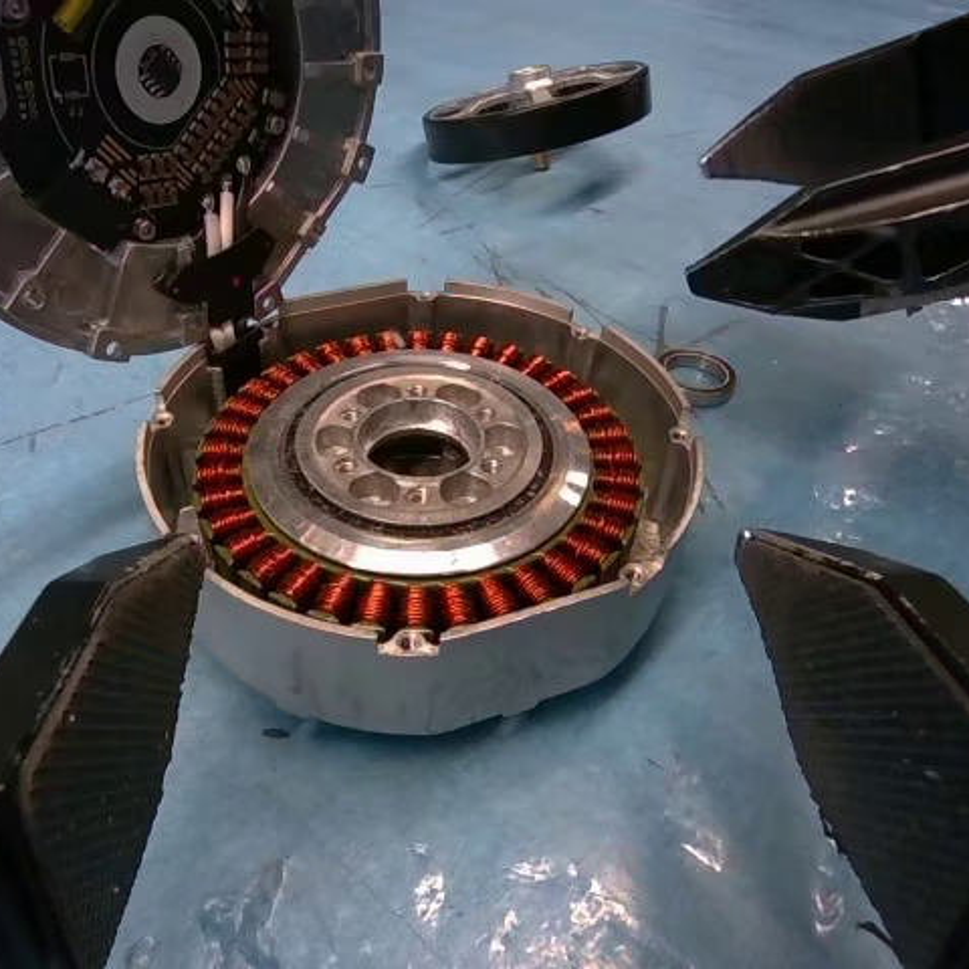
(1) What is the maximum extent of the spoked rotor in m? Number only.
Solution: 0.080
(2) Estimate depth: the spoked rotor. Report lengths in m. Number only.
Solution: 0.262
